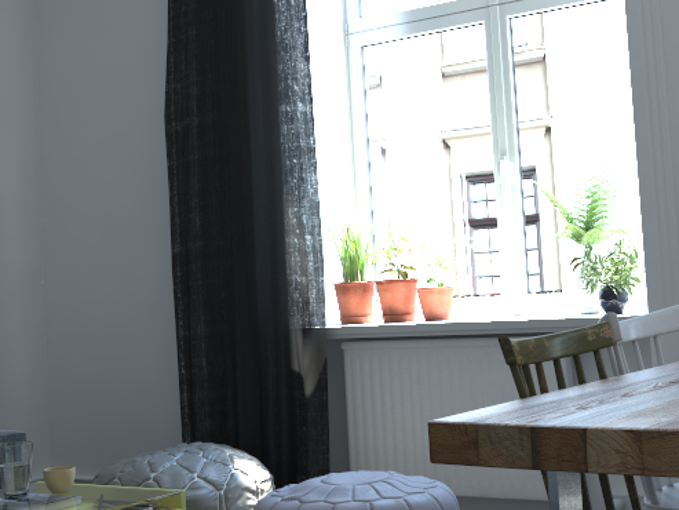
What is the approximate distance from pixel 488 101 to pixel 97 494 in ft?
18.4

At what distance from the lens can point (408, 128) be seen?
532 centimetres

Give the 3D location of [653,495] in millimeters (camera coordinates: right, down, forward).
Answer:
(652, 498, 2524)

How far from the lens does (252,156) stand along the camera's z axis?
5.01 meters

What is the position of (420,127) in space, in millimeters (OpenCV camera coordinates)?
(356, -559, 5279)

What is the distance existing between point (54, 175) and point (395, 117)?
1756 millimetres

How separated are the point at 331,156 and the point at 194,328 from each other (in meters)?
0.96

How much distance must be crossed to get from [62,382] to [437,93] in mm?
2292

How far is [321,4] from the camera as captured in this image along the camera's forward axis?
5.37m

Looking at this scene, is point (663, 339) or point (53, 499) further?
point (53, 499)

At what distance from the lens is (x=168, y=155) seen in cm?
532

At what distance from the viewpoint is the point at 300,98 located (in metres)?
4.87

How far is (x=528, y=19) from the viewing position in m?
4.96

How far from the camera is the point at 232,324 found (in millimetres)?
5110

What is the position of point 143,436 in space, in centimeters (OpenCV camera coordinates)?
(-88, 82, 561)

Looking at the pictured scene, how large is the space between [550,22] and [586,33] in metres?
0.17

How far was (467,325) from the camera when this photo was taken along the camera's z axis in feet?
14.9

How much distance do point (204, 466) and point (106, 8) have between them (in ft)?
8.01

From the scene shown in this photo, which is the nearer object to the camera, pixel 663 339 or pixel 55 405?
pixel 663 339

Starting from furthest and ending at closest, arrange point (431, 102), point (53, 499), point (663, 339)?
1. point (53, 499)
2. point (431, 102)
3. point (663, 339)

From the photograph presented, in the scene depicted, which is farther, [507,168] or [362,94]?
[362,94]

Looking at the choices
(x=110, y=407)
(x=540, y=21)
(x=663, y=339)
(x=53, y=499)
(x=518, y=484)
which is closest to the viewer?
(x=663, y=339)

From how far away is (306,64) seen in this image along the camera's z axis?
4.90 m
